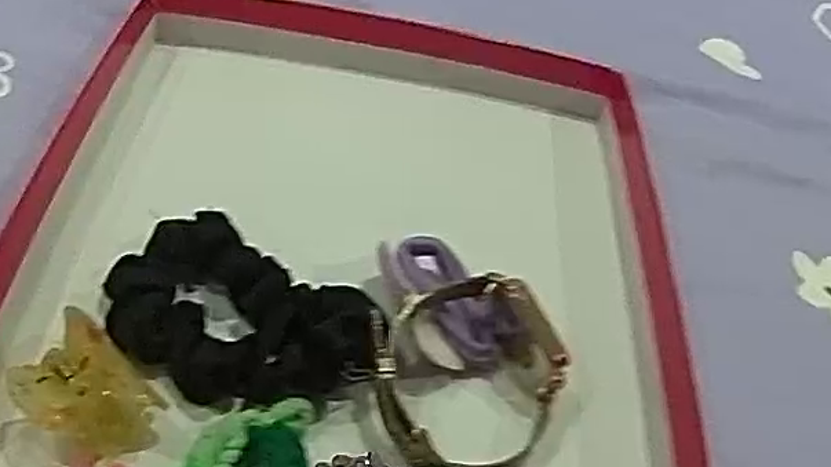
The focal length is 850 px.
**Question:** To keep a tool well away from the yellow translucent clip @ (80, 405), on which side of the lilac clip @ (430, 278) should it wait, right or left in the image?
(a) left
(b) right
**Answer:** (b)

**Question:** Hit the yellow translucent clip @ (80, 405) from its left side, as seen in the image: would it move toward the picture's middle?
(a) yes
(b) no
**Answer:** (a)

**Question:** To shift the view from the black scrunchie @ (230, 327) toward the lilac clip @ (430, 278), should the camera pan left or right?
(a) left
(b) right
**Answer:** (b)

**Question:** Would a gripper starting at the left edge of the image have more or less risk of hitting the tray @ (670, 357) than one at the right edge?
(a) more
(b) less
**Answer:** (b)

